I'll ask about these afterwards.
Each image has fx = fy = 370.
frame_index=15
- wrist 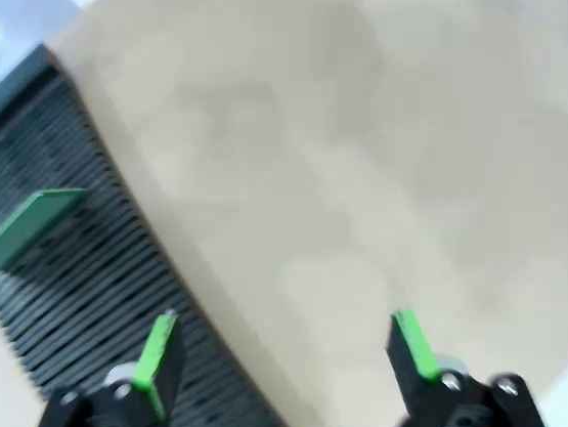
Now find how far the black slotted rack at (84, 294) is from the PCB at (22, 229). about 0.071 m
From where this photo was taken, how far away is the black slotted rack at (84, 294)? about 0.259 m
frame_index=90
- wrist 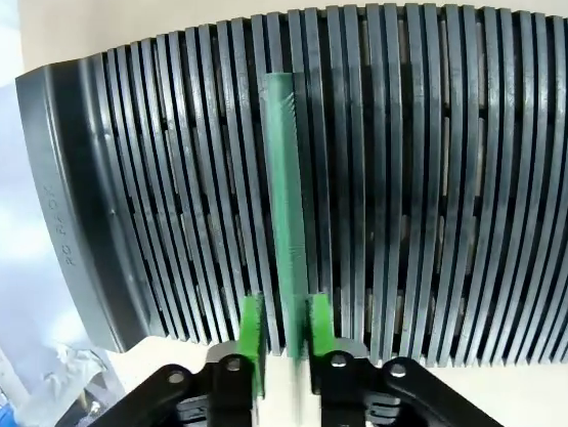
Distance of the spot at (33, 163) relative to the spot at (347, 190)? about 0.167 m
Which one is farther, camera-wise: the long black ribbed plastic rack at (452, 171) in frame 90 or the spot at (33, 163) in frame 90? the spot at (33, 163) in frame 90
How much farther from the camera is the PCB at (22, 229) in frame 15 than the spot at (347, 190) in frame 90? 0.065 m
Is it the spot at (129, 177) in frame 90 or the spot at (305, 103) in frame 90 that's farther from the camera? the spot at (129, 177) in frame 90
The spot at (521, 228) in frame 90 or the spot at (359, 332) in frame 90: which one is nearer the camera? the spot at (521, 228) in frame 90
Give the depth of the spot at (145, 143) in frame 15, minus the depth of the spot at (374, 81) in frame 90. 0.153 m
